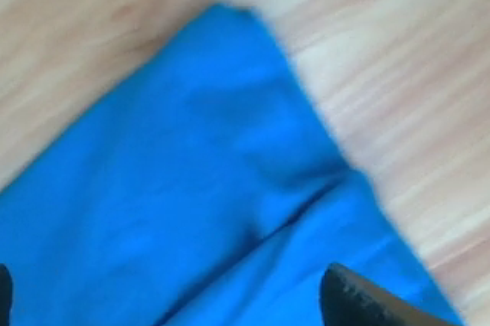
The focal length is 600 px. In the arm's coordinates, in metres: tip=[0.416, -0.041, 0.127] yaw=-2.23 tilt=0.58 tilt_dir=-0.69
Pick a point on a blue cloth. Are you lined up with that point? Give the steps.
Blue cloth: at (169, 239)
Where the gripper would land: (165, 177)
Offset right in the image ≈ 0.001 m
Offset up in the image ≈ -0.028 m
Image right, in the arm's axes = (cos(yaw), sin(yaw)) = (cos(-2.23), sin(-2.23)) = (-0.612, -0.790)
Image up, in the arm's axes = (-sin(yaw), cos(yaw)) = (0.790, -0.612)
Move = offset right × image right + offset up × image up = 0.001 × (-0.612, -0.790) + (-0.028) × (0.790, -0.612) = (-0.023, 0.016) m
New position = tip + move = (0.416, -0.041) + (-0.023, 0.016) = (0.393, -0.025) m
Distance to move = √((-0.023)² + 0.016²) = 0.028 m
Lined up (within 0.02 m)? 0.028 ≥ 0.02, so no
